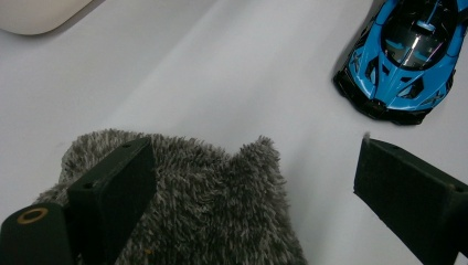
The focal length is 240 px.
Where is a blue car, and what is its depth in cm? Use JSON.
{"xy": [394, 78], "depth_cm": 16.2}
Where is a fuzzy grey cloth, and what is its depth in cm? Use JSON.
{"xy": [215, 220], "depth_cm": 11.5}
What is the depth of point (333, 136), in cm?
16.7
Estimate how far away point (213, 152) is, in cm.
14.0
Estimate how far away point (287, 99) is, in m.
0.18
